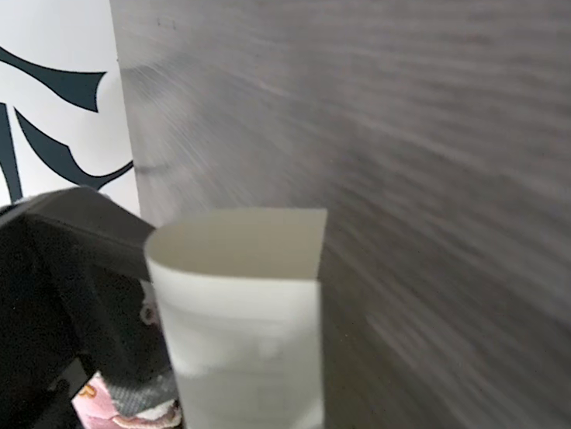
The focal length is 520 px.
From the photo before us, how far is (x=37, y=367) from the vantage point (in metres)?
0.14

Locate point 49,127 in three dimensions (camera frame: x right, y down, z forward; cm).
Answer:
(-26.6, -9.2, 57.9)

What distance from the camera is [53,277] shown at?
150 mm

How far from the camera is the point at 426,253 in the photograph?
0.07 meters

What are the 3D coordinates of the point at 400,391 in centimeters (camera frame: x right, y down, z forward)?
(1.9, 2.8, 8.9)

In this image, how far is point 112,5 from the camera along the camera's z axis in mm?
552

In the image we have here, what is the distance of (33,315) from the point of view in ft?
0.47

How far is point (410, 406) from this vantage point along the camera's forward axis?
0.285 ft

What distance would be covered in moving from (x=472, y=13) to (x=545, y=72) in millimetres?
11

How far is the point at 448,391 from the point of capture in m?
0.08

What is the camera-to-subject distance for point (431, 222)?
71 mm

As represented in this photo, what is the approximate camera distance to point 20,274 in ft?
0.46

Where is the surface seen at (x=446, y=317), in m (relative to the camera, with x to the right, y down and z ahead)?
(0.022, 0.013, 0.073)
